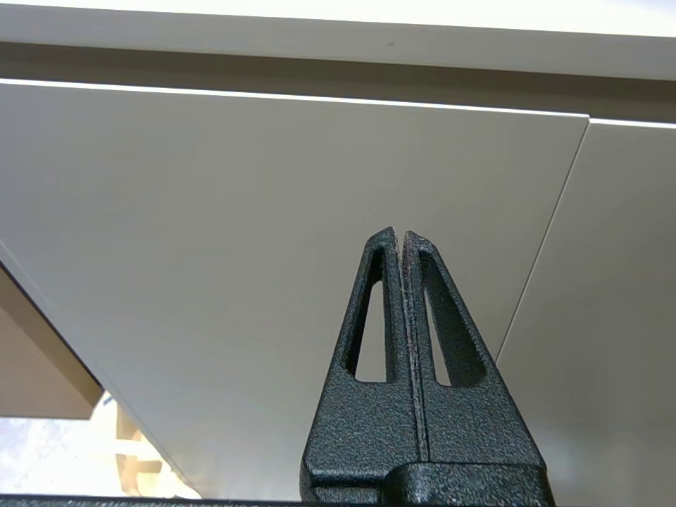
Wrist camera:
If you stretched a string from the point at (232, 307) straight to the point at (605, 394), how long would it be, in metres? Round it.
Looks like 0.43 m.

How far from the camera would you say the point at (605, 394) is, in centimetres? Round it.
Close to 51 cm.

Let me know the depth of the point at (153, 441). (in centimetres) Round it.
73 cm, roughly.

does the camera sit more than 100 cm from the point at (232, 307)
no

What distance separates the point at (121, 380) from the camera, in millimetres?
The camera is 562 mm from the point at (121, 380).

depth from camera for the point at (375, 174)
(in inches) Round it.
The depth is 14 in.

